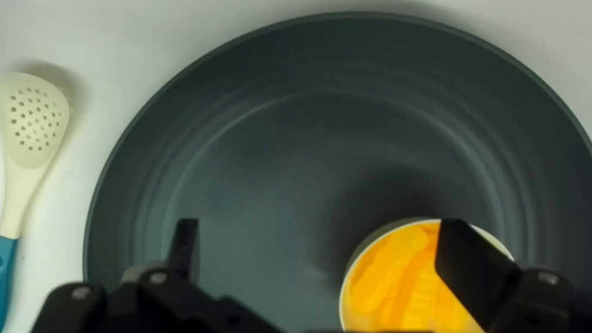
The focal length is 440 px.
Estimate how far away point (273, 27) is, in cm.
18.7
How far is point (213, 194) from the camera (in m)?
0.24
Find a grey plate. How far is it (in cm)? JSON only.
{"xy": [356, 120], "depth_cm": 21.9}
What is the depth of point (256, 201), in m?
0.24
